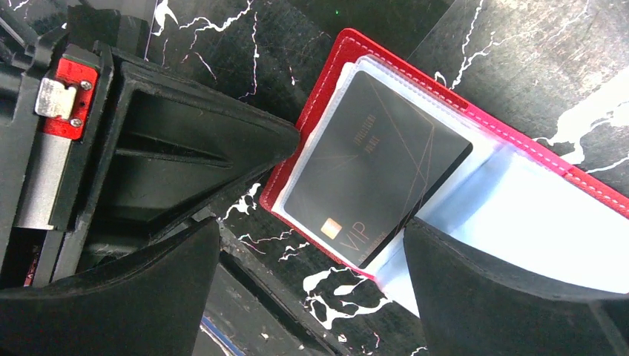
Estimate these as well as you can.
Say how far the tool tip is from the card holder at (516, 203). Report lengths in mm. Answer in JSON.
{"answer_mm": 87}
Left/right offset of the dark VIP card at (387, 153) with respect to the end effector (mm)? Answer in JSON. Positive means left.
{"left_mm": -33}
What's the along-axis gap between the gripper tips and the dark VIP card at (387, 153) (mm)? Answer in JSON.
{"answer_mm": 15}
